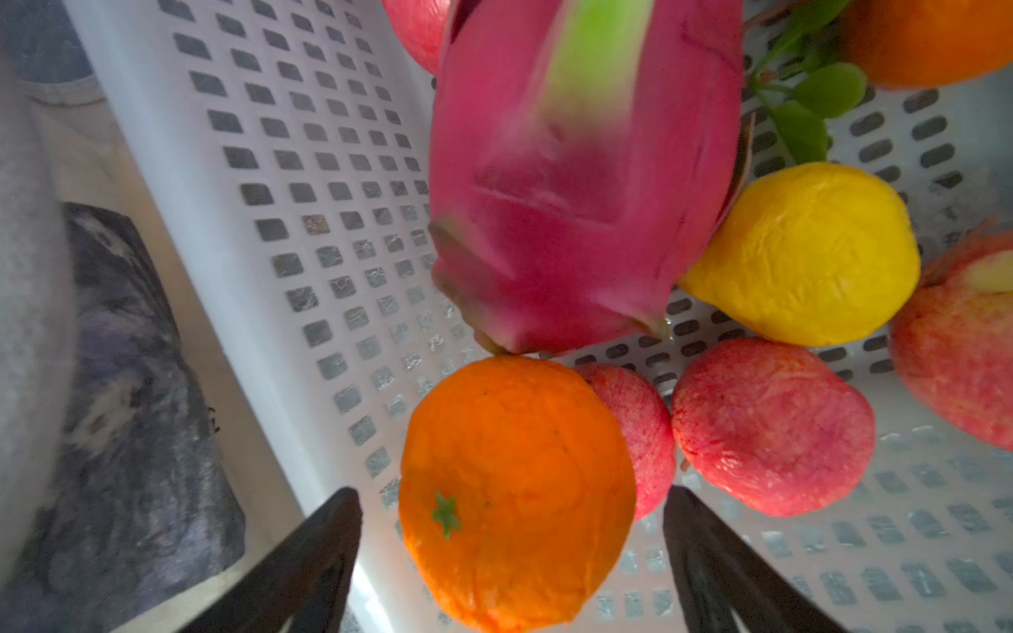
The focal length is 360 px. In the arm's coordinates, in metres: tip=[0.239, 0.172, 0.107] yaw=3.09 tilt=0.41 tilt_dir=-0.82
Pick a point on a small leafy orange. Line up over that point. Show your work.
Small leafy orange: at (518, 489)
Going straight down, the gripper lands at: (507, 507)
Gap right in the image ≈ 0.006 m
Gap up in the image ≈ 0.014 m
Image right, in the arm's axes = (cos(yaw), sin(yaw)) = (cos(3.09), sin(3.09)) = (-0.999, 0.052)
Image up, in the arm's axes = (-sin(yaw), cos(yaw)) = (-0.052, -0.999)
Move = gap right * image right + gap up * image up = 0.006 * (-0.999, 0.052) + 0.014 * (-0.052, -0.999) = (-0.007, -0.014) m
Goal = tip + move = (0.239, 0.172) + (-0.007, -0.014) = (0.232, 0.158) m
Length of the move = sqrt((-0.007)^2 + (-0.014)^2) = 0.016 m
Already lined up (within 0.02 m)? 0.016 < 0.02, so yes
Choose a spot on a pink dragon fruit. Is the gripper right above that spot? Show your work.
Pink dragon fruit: at (585, 113)
Going straight down, the gripper lands at: (507, 507)
Gap right in the image ≈ 0.019 m
Gap up in the image ≈ 0.087 m
Image right, in the arm's axes = (cos(yaw), sin(yaw)) = (cos(3.09), sin(3.09)) = (-0.999, 0.052)
Image up, in the arm's axes = (-sin(yaw), cos(yaw)) = (-0.052, -0.999)
Move = gap right * image right + gap up * image up = 0.019 * (-0.999, 0.052) + 0.087 * (-0.052, -0.999) = (-0.024, -0.086) m
Goal = tip + move = (0.239, 0.172) + (-0.024, -0.086) = (0.215, 0.086) m
Length of the move = sqrt((-0.024)^2 + (-0.086)^2) = 0.089 m
Lined up (within 0.02 m)? 0.089 >= 0.02, so no
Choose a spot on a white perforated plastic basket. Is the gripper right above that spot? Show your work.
White perforated plastic basket: at (272, 99)
Going straight down, the gripper lands at: (507, 507)
Gap right in the image ≈ -0.084 m
Gap up in the image ≈ 0.107 m
Image right, in the arm's axes = (cos(yaw), sin(yaw)) = (cos(3.09), sin(3.09)) = (-0.999, 0.052)
Image up, in the arm's axes = (-sin(yaw), cos(yaw)) = (-0.052, -0.999)
Move = gap right * image right + gap up * image up = -0.084 * (-0.999, 0.052) + 0.107 * (-0.052, -0.999) = (0.078, -0.111) m
Goal = tip + move = (0.239, 0.172) + (0.078, -0.111) = (0.317, 0.061) m
Length of the move = sqrt(0.078^2 + (-0.111)^2) = 0.136 m
Lined up (within 0.02 m)? 0.136 >= 0.02, so no
